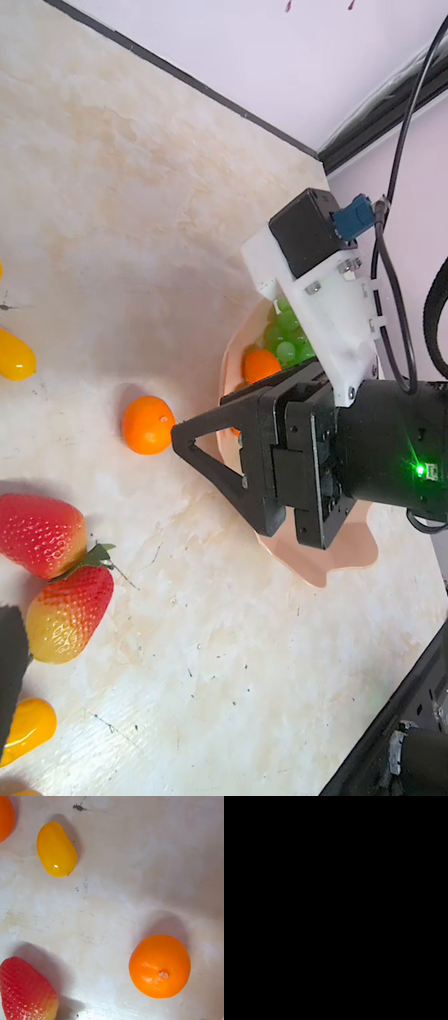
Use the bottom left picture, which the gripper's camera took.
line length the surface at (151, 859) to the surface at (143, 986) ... 4 inches
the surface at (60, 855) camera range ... 7 inches
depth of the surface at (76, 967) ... 7 inches
